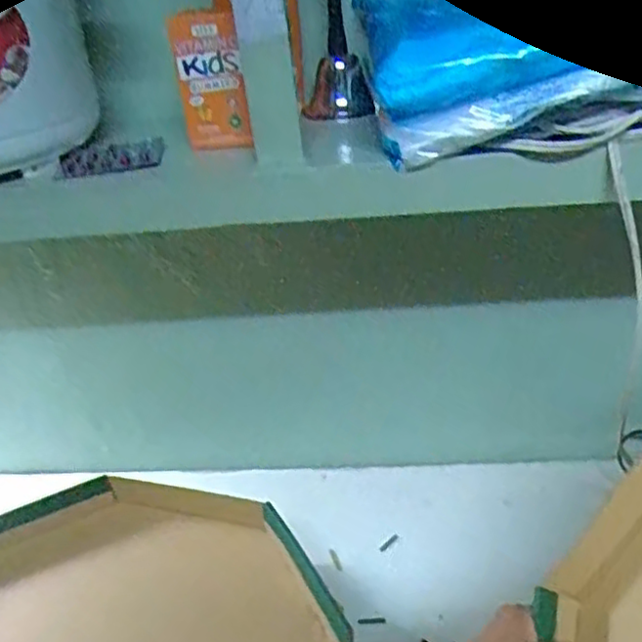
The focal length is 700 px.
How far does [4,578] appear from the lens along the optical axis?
26.90 inches

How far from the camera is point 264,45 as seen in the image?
0.53 metres

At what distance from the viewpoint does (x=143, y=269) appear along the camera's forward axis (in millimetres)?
885

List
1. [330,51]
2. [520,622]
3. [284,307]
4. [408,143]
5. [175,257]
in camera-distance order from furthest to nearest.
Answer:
[284,307], [175,257], [330,51], [408,143], [520,622]

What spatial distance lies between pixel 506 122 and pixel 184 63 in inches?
10.46

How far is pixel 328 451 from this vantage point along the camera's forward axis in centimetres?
123.0

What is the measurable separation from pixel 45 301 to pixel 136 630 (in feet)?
1.47

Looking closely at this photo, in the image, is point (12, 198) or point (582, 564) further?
point (12, 198)

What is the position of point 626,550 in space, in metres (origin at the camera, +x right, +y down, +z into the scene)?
(0.214, 0.161, 0.491)

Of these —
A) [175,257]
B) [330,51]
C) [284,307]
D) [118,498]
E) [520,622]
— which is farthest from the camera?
[284,307]

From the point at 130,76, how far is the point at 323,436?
71.1 cm

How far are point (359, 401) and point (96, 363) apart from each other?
433mm

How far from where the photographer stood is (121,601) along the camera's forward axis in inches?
25.56

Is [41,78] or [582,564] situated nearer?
[582,564]

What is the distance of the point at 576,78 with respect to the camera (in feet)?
1.64

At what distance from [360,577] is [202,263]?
447 millimetres

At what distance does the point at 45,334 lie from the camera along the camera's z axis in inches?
38.16

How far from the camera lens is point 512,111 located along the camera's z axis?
507mm

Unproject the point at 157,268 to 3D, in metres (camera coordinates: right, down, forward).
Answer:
(-0.208, -0.067, 0.895)

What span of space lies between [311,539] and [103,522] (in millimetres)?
253

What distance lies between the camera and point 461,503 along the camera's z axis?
88.8 cm

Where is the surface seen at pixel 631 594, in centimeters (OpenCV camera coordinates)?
(21.2, 18.6, 47.7)

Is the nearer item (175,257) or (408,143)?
(408,143)
